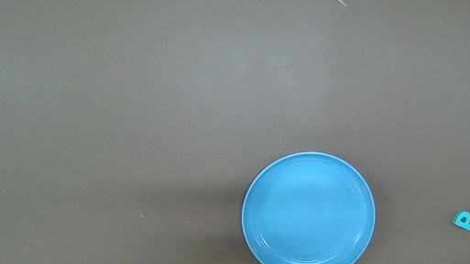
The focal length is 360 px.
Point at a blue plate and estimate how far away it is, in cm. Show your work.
Location: (310, 210)
Edge pixels: (242, 216), (375, 216)
Apparent span = 375 - 242 = 133 px
Real span ~ 19.6 cm
Distance = focal length * real span / apparent span = 360 * 19.6 / 133 = 53.1 cm
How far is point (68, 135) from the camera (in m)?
0.517
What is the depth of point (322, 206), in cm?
53.7
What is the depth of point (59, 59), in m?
0.499
